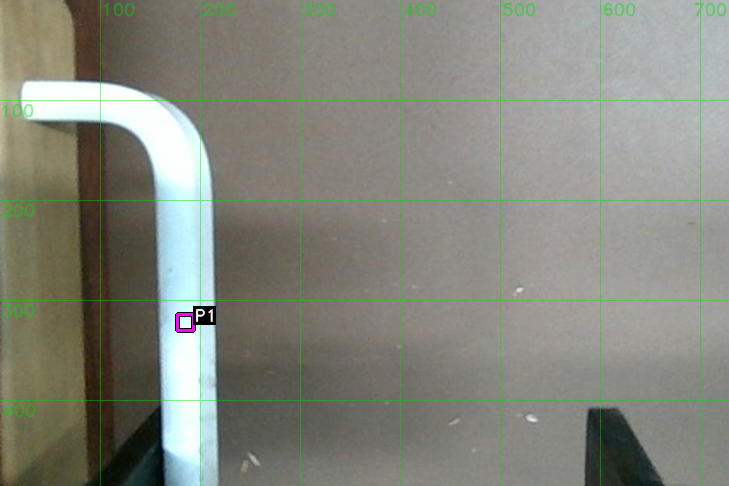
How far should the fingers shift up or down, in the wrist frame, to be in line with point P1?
1.6 inches up
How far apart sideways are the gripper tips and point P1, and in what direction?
1.4 inches left
